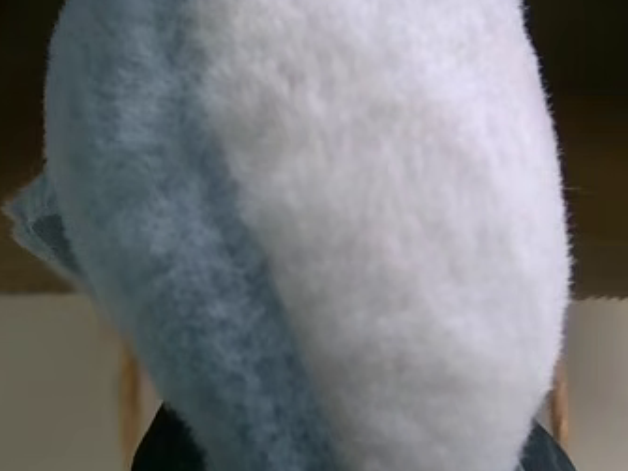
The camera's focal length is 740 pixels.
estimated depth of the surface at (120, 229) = 5.7 centimetres
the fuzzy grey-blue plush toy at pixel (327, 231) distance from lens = 5.4 centimetres
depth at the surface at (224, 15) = 5.6 centimetres
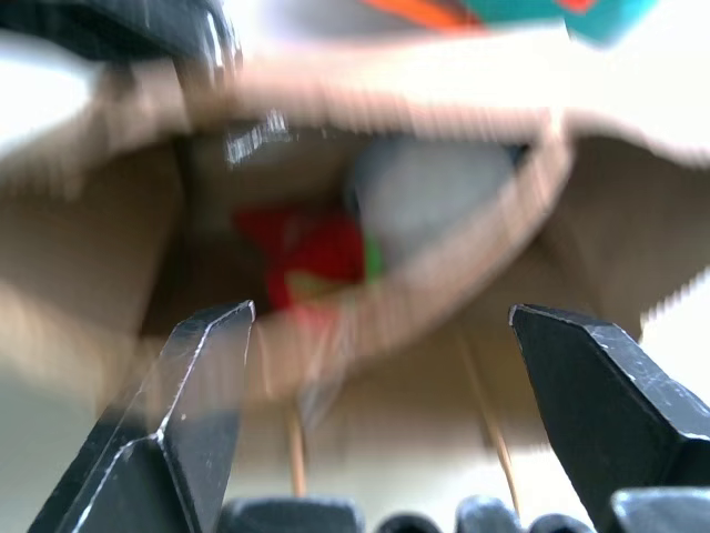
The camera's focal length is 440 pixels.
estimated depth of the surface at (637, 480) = 6.2 centimetres
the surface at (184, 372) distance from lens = 6.6 centimetres
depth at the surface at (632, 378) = 6.5 centimetres
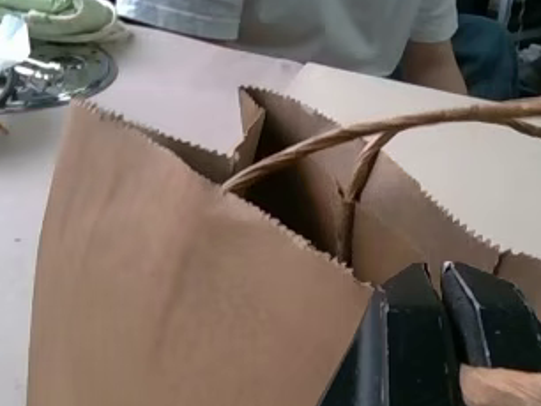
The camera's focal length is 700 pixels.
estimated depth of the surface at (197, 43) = 77.2 centimetres
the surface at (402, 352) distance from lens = 6.8 centimetres
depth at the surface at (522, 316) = 7.2 centimetres
